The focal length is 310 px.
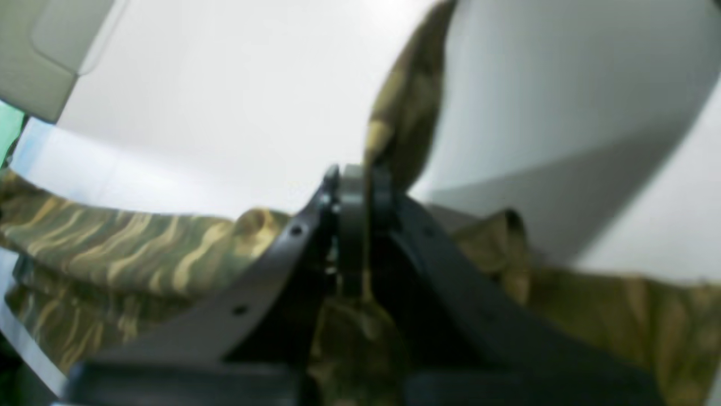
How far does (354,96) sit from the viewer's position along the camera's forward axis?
10.66 inches

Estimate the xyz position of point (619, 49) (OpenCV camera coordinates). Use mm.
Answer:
(159, -94, 188)

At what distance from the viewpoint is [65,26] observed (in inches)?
21.46

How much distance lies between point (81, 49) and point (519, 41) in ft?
2.430

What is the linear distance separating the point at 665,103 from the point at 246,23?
0.399 meters

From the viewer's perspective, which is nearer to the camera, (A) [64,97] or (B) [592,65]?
(B) [592,65]

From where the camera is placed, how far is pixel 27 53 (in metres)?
0.509

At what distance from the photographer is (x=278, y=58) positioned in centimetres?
32.8

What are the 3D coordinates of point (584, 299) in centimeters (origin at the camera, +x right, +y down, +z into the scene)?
(11.1, 4.8, 15.3)

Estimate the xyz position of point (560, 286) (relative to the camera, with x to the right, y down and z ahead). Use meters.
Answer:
(0.104, 0.043, 0.160)

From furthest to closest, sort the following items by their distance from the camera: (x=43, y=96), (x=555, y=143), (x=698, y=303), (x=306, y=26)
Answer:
(x=43, y=96)
(x=306, y=26)
(x=555, y=143)
(x=698, y=303)

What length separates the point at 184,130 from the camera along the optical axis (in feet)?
1.220

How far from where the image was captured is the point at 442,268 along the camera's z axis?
0.070m

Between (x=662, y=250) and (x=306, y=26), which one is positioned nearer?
(x=662, y=250)

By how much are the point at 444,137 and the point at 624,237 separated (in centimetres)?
12.0

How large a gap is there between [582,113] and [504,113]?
0.044 meters

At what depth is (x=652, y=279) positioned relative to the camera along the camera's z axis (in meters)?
0.152

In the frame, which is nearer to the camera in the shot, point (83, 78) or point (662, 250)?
point (662, 250)

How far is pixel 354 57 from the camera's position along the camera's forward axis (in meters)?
0.282

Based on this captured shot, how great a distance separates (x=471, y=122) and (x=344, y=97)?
0.114 meters

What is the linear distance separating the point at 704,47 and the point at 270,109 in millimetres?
318

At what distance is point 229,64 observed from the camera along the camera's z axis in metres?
0.365

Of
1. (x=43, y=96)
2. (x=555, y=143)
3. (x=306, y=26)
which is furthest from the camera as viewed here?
(x=43, y=96)
